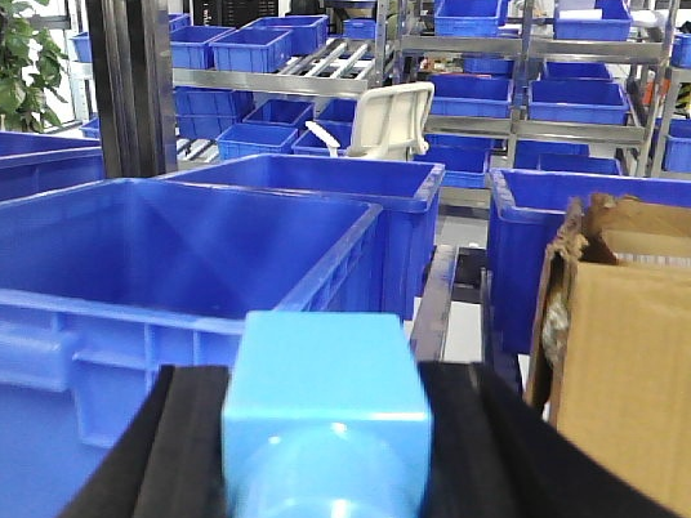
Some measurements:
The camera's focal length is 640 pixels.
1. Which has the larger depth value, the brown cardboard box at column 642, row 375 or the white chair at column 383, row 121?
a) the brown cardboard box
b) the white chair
b) the white chair
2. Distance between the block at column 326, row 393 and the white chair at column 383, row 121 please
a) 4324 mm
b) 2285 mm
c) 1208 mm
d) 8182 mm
b) 2285 mm
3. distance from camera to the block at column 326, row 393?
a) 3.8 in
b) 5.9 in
a) 3.8 in
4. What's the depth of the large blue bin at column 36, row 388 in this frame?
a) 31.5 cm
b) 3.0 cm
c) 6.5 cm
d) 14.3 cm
a) 31.5 cm
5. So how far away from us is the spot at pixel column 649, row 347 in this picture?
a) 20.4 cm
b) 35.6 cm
b) 35.6 cm
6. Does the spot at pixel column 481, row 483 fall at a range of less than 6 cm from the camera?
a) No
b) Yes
a) No
